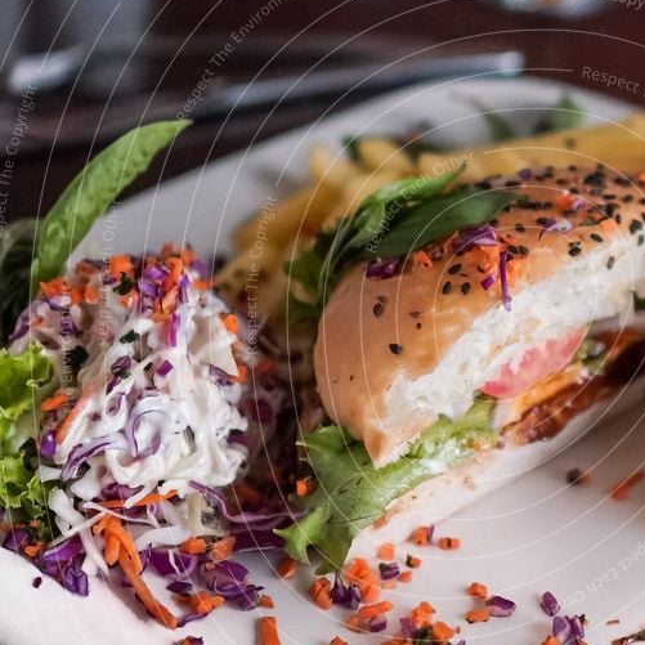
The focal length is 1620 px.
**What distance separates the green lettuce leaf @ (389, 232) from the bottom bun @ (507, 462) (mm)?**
62 mm

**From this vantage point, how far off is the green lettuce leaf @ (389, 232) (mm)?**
388 mm

